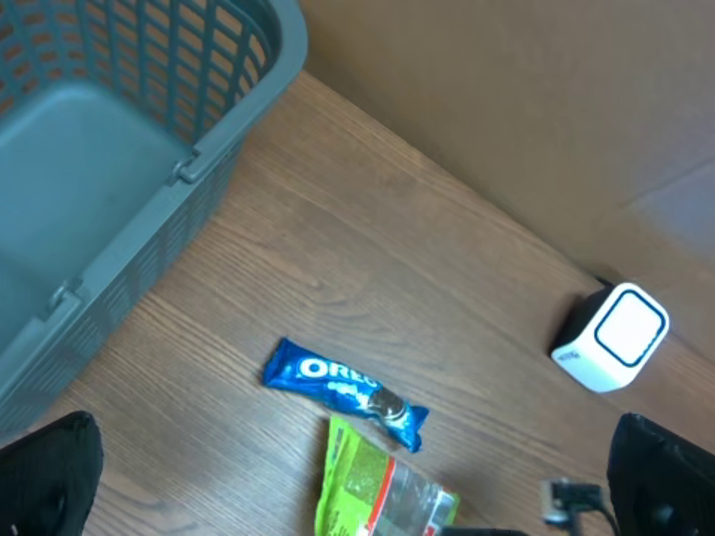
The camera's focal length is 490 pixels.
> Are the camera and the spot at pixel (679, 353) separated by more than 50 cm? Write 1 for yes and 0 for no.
1
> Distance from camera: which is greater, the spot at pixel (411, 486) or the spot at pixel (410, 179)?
The spot at pixel (410, 179)
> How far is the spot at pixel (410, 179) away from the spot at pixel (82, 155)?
About 41 cm
